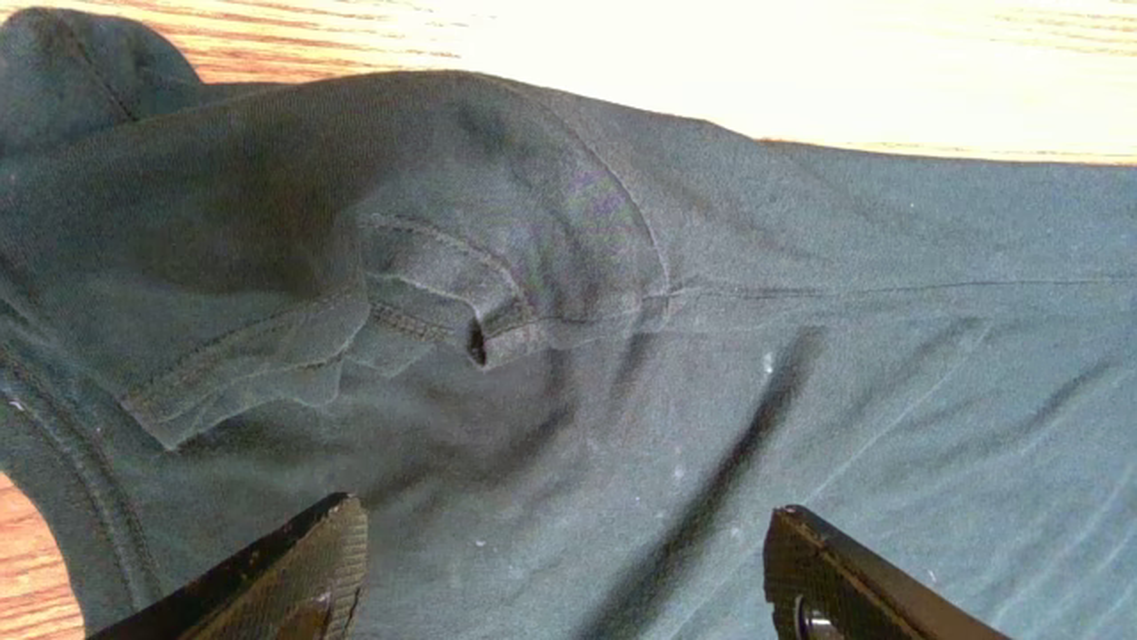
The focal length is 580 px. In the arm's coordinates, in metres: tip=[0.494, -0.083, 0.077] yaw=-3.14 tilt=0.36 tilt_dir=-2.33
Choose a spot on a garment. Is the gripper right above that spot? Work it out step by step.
Garment: pixel (507, 304)
Going straight down, the gripper lands at: (497, 380)
Error right in the picture ≈ 0.003 m
Error up in the picture ≈ 0.023 m
Picture right, in the arm's axes = (cos(yaw), sin(yaw)) = (cos(-3.14), sin(-3.14)) = (-1.000, -0.002)
Picture up, in the arm's axes = (-sin(yaw), cos(yaw)) = (0.002, -1.000)
Move = error right * picture right + error up * picture up = 0.003 * (-1.000, -0.002) + 0.023 * (0.002, -1.000) = (-0.003, -0.023) m
New position = tip + move = (0.494, -0.083) + (-0.003, -0.023) = (0.491, -0.106) m
Distance to move = sqrt((-0.003)^2 + (-0.023)^2) = 0.023 m
Lined up (within 0.02 m)? 0.023 >= 0.02, so no
